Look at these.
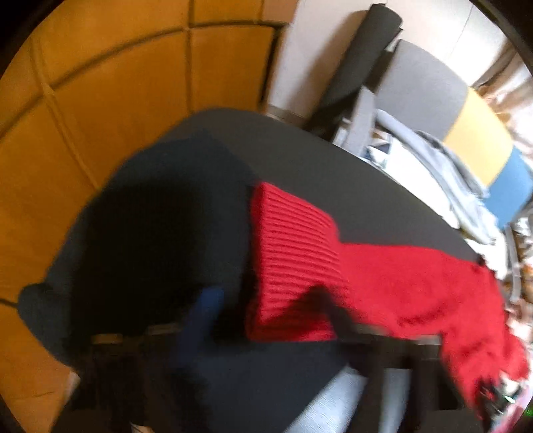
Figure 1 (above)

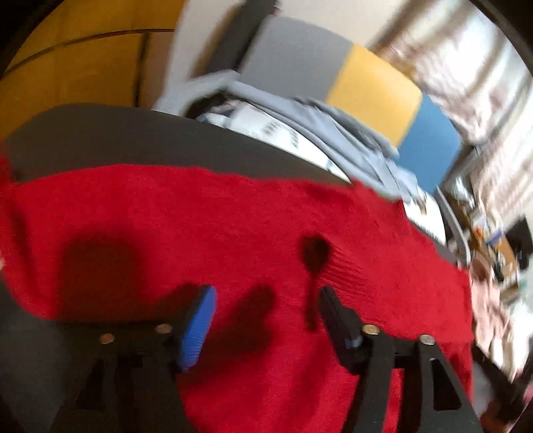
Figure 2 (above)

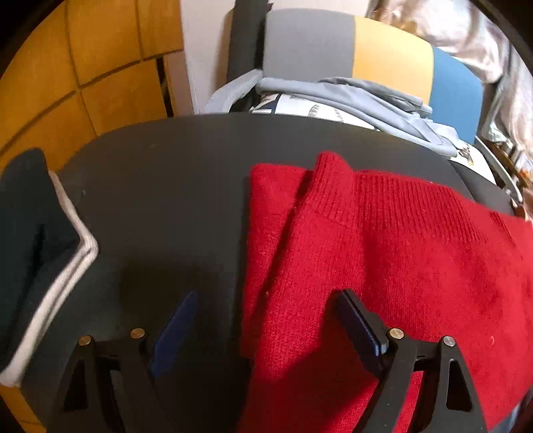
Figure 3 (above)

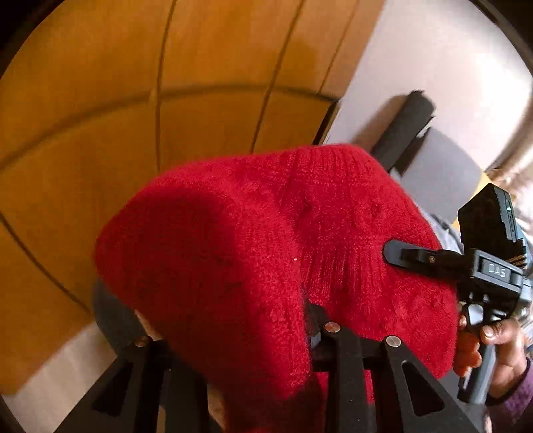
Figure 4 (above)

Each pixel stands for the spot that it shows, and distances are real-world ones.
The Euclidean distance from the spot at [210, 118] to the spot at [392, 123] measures 95.1 centimetres.
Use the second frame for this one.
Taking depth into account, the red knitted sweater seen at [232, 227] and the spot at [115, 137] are 21.5 centimetres apart.
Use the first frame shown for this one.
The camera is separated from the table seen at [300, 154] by 33.4 centimetres.
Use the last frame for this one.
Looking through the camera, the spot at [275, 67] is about 43.2 centimetres away.
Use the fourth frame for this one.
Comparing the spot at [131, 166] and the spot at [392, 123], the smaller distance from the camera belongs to the spot at [131, 166].
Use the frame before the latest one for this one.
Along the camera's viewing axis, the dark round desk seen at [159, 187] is 20.6 centimetres out.
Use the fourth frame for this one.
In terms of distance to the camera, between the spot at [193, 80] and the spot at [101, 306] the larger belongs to the spot at [193, 80].
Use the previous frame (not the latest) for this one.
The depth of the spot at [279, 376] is 8.3 centimetres.
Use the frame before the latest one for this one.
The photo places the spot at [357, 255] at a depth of 13.0 centimetres.
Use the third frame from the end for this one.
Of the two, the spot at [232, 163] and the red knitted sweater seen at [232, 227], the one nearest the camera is the red knitted sweater seen at [232, 227].
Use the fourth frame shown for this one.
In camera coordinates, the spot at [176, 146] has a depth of 41.0 centimetres.
